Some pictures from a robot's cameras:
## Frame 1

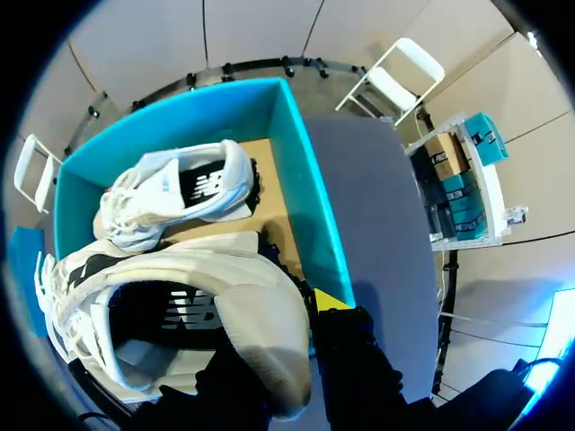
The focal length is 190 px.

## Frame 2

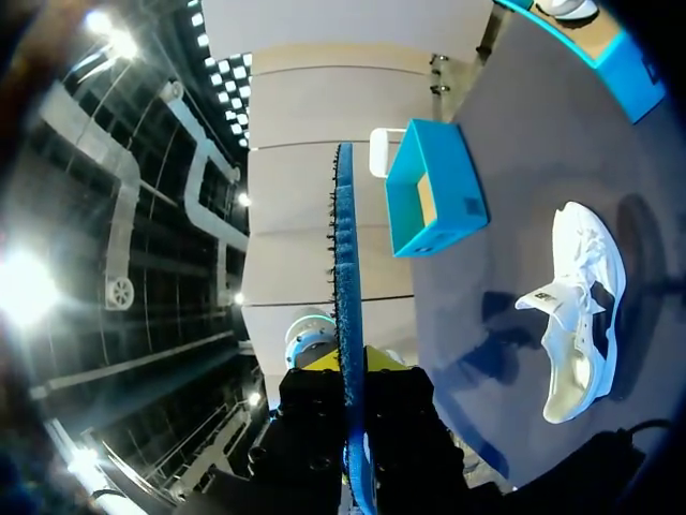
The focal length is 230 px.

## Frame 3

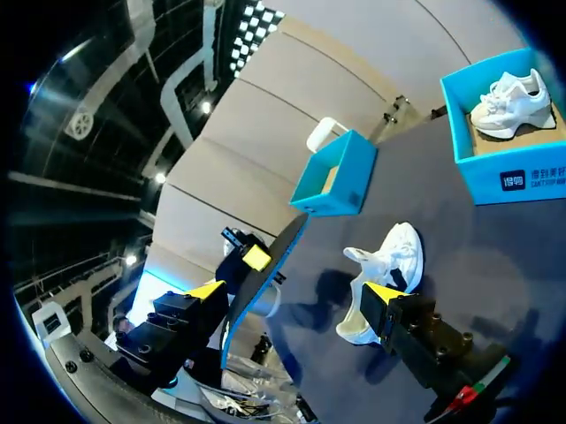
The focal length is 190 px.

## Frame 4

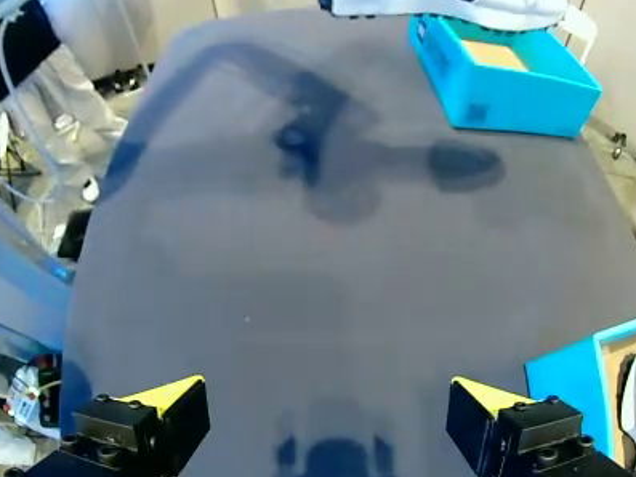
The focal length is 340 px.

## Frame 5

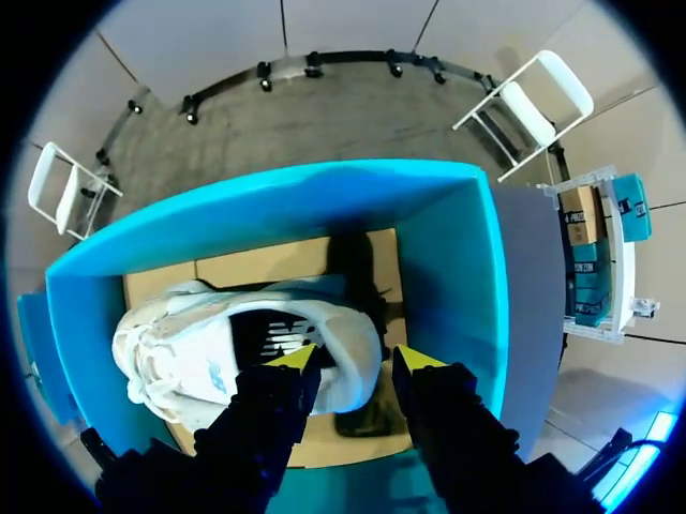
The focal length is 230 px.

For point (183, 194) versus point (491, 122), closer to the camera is point (183, 194).
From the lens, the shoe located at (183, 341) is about 4.3 inches away.
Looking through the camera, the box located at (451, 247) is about 4.8 inches away.
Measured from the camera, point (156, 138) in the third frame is 139.1 inches away.
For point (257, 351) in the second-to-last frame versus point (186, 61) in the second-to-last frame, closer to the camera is point (257, 351) in the second-to-last frame.
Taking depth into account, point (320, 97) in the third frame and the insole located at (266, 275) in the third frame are 88.3 inches apart.
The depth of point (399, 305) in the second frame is 69.1 inches.
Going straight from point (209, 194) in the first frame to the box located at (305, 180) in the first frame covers 5.3 inches.
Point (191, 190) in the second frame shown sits 133.7 inches from the camera.
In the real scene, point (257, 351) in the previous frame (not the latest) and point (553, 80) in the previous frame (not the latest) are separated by 24.5 inches, point to point.
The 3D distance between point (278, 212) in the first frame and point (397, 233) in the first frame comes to 9.6 inches.
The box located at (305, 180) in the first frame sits 7.5 inches from the camera.
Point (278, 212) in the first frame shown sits 11.6 inches from the camera.
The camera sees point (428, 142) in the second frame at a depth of 18.7 inches.
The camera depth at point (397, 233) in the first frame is 13.8 inches.
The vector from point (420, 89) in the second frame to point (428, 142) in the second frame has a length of 76.8 inches.
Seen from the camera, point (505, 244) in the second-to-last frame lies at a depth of 16.9 inches.
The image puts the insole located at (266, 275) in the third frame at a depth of 7.6 inches.
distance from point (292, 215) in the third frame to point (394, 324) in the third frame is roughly 78.4 inches
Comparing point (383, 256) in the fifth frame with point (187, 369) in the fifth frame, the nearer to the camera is point (187, 369) in the fifth frame.
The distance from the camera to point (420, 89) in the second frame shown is 66.9 inches.
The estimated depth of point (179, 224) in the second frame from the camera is 129.1 inches.
